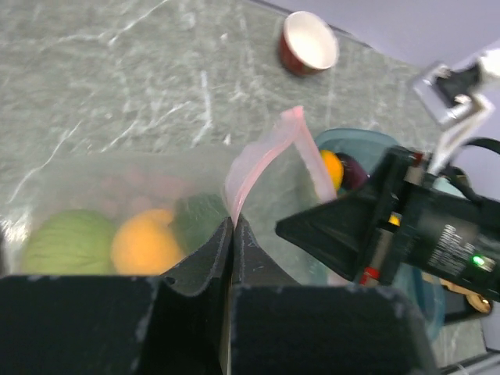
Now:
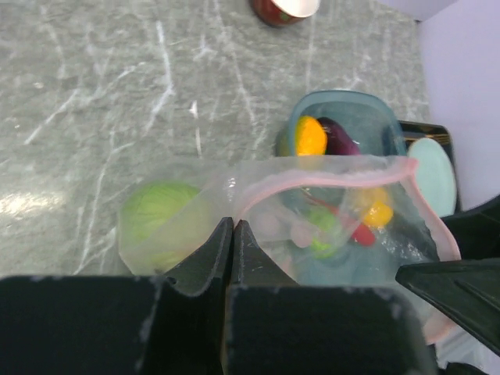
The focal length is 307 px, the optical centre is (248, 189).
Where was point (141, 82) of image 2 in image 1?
[185, 117]
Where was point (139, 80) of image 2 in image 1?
[184, 115]
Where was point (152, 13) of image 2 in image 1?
[199, 64]
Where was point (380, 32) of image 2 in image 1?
[395, 83]
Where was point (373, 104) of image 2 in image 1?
[386, 142]
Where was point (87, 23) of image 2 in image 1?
[149, 71]
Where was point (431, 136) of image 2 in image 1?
[448, 177]
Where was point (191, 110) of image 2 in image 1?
[225, 141]
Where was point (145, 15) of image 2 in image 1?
[193, 65]
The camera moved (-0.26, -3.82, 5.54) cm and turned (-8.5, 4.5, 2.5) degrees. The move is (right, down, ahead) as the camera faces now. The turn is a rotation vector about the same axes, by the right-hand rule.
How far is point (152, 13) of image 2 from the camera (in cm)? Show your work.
Match in image 1: (199, 64)
Lens distortion: small
Without the rotation = (199, 64) rotated by (8.5, -4.5, -2.5) degrees = (162, 7)
Disparity in x = 162 − 152 = 10 px
Pixels from centre = 162 − 248 = -86 px
Depth = (focal length × move right − pixels from centre × move ahead) / disparity = (307 × (-0.26) − (-86) × 5.54) / 10 = (-79.82 − (-476.44)) / 10 = 396.62 / 10 = 39.7 cm
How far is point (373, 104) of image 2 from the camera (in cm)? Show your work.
Match in image 1: (386, 142)
Lens distortion: small
Without the rotation = (386, 142) rotated by (8.5, -4.5, -2.5) degrees = (359, 91)
Disparity in x = 359 − 373 = -14 px
Pixels from centre = 359 − 248 = 111 px
Depth = (focal length × move right − pixels from centre × move ahead) / disparity = (307 × (-0.26) − 111 × 5.54) / (-14) = (-79.82 − 614.94) / (-14) = -694.76 / (-14) = 49.6 cm
